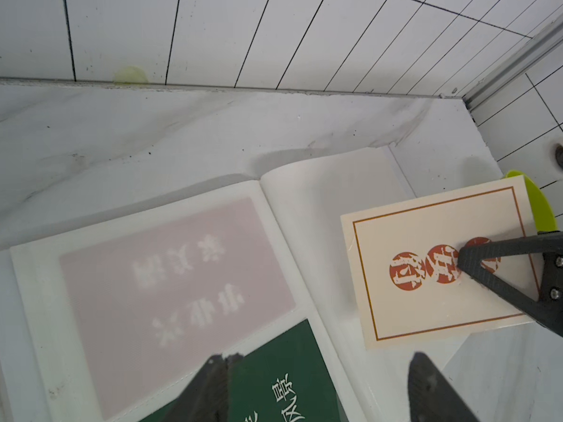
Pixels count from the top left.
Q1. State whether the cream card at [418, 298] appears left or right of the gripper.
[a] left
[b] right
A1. b

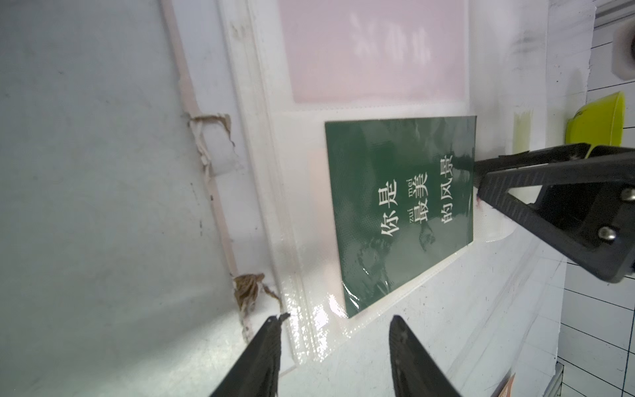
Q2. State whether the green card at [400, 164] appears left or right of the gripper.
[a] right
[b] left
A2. a

